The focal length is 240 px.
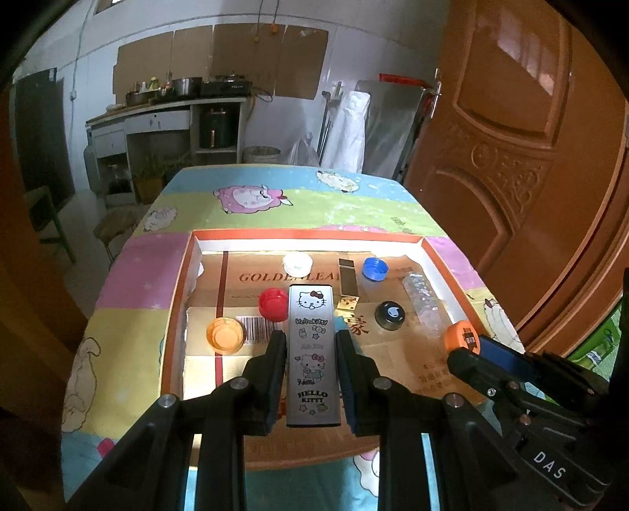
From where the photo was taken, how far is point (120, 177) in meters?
1.295

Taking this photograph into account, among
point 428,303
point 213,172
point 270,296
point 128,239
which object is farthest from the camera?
point 213,172

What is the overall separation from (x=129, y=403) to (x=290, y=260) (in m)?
0.213

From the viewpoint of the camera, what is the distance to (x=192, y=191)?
375 mm

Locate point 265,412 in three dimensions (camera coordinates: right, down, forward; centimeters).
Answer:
(-1.5, 4.5, 6.9)

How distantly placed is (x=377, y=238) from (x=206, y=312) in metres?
0.219

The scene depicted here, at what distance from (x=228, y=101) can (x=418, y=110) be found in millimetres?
1044

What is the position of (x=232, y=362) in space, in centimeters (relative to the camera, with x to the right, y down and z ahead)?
(-6.3, 6.9, 17.6)

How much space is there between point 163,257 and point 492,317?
43.9cm

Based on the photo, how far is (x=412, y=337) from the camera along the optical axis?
0.222m

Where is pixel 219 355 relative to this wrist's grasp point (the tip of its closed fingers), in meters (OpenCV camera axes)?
(-0.074, 0.030, 0.047)

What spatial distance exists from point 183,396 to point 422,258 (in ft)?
1.046

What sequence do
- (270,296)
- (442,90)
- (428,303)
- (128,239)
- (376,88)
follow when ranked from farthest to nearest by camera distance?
(376,88) → (442,90) → (128,239) → (428,303) → (270,296)

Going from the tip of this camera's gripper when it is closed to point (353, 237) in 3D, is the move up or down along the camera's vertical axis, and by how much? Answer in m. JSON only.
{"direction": "up", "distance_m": 0.080}

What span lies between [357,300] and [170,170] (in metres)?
1.751

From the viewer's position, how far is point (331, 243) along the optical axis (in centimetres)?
29.0

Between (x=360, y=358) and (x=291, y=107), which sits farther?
(x=291, y=107)

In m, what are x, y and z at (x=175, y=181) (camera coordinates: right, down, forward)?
(-0.274, -0.187, 0.404)

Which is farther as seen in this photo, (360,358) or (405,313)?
(405,313)

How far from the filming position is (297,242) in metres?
0.280

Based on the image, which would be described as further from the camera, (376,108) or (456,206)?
(376,108)

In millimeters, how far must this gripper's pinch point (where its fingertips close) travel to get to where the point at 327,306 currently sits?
20

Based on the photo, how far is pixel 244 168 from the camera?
1.560 ft

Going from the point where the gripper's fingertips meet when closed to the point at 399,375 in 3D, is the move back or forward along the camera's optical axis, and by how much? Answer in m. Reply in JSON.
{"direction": "forward", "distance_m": 0.061}

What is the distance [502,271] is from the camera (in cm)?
50.4

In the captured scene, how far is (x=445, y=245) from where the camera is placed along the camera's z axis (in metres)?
0.379

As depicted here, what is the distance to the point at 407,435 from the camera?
53mm
